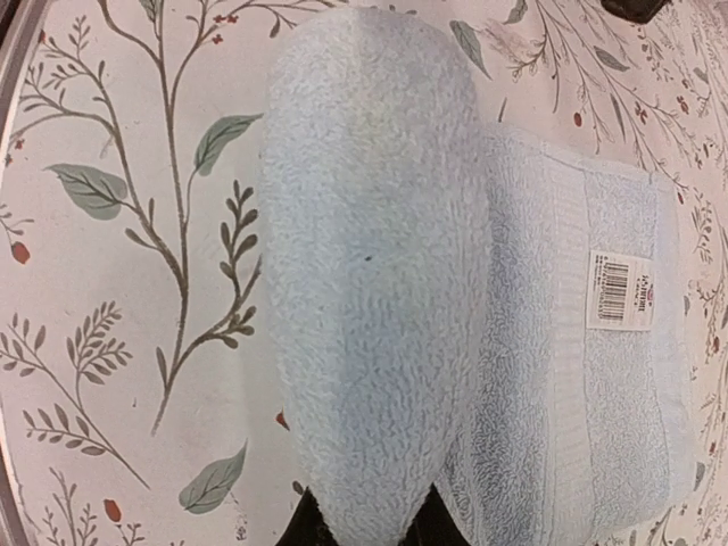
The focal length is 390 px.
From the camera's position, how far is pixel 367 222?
0.067 metres

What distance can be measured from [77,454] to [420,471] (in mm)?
105

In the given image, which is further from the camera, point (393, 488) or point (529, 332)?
point (529, 332)

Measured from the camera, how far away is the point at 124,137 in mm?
103

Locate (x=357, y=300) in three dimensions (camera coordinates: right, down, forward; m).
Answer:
(-0.001, 0.005, 0.066)

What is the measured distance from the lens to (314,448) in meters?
0.065

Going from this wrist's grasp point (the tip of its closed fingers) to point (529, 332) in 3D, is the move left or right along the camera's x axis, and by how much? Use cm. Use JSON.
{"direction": "right", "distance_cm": 5.8}

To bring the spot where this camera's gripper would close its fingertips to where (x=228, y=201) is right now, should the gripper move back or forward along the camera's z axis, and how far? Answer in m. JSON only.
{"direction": "forward", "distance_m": 0.018}

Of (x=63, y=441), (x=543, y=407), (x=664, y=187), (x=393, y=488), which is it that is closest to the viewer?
(x=393, y=488)

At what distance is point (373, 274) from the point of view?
6.7 cm

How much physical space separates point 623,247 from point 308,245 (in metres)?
0.153

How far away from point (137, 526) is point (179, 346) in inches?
2.53

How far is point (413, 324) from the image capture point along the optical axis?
6.7 centimetres

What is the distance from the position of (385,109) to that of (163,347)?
0.289 feet

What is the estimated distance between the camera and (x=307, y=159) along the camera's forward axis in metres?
0.071

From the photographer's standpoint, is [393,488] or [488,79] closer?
[393,488]

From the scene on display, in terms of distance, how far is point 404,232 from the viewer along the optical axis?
0.068 m

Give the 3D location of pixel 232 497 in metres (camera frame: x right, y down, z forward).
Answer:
(-0.041, 0.070, 0.101)

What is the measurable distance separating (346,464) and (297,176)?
0.176 feet

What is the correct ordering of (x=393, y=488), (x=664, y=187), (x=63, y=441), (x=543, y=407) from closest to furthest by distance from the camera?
1. (x=393, y=488)
2. (x=63, y=441)
3. (x=543, y=407)
4. (x=664, y=187)

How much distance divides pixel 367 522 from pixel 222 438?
0.197 feet

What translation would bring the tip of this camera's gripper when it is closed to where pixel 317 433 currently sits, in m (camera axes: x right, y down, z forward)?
(-0.010, -0.023, -0.029)

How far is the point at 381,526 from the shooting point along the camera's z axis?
6.1cm

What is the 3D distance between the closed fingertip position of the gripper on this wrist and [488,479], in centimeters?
5.5

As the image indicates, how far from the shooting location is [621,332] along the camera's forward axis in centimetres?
14.7

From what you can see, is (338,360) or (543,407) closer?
(338,360)

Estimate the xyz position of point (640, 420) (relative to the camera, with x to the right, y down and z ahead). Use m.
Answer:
(0.135, 0.074, 0.148)
